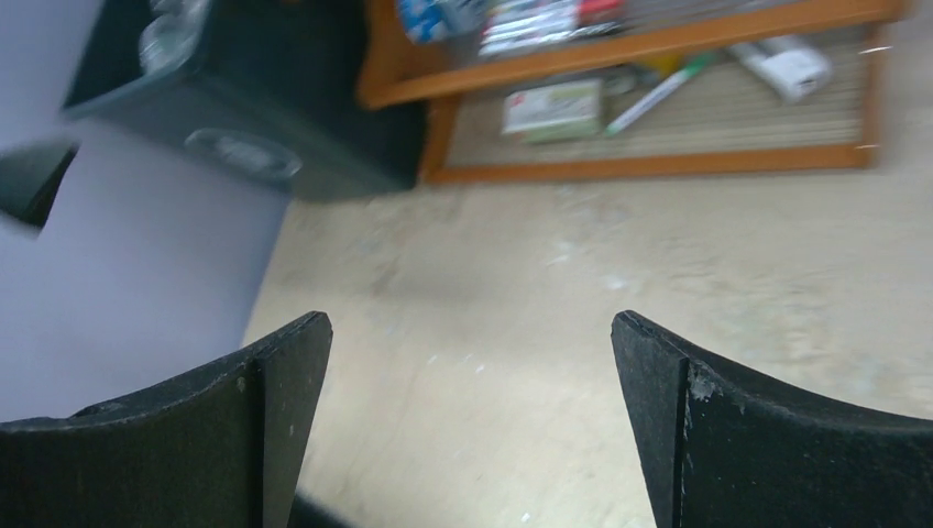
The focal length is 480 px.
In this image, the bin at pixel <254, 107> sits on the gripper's left.
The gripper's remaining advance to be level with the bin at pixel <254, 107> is 35 cm.
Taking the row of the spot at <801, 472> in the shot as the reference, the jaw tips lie above it.
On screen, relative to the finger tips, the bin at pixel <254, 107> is higher.
